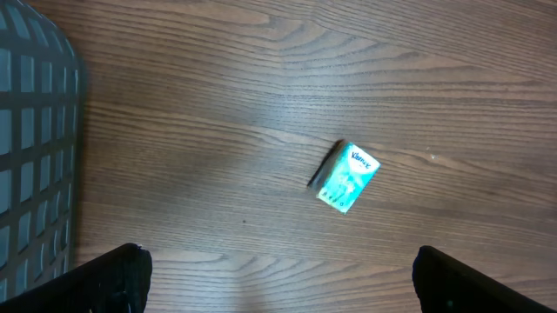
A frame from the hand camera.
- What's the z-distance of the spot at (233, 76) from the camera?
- That's 31.3 cm.
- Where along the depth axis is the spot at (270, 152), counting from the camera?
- Maybe 33.5 cm.
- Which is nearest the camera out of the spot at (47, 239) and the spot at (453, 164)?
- The spot at (47, 239) is closer to the camera.
